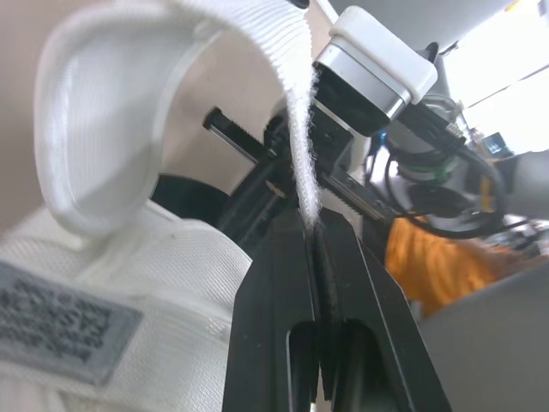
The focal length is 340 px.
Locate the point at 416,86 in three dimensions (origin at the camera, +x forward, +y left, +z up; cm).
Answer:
(12.9, -5.5, 4.5)

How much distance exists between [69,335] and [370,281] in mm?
92

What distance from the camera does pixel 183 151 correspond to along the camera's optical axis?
20.7 centimetres

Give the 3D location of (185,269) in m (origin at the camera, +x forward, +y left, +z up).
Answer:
(0.124, 0.032, -0.024)

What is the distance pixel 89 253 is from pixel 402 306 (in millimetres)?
102

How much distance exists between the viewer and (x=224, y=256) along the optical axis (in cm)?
13.1

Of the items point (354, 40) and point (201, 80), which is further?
point (201, 80)

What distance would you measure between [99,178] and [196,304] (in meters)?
0.05

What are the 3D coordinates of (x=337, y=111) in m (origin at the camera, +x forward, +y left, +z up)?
(0.156, -0.029, 0.042)

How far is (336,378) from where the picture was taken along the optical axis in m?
0.06

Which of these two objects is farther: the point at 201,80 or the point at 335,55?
the point at 201,80

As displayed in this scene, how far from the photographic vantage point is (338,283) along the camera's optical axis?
0.06m

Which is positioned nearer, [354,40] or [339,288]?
[339,288]

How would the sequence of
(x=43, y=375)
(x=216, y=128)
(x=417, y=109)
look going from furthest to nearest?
(x=216, y=128)
(x=417, y=109)
(x=43, y=375)

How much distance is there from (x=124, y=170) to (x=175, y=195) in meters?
0.05

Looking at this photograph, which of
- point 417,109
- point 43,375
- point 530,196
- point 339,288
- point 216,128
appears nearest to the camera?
point 339,288

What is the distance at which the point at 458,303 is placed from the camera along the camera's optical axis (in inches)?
10.51

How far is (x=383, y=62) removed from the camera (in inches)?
5.05

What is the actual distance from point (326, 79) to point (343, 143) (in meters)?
0.04

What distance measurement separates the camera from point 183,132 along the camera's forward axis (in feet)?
0.70

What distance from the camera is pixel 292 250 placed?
2.75 inches

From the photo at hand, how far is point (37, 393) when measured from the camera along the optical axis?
98 millimetres
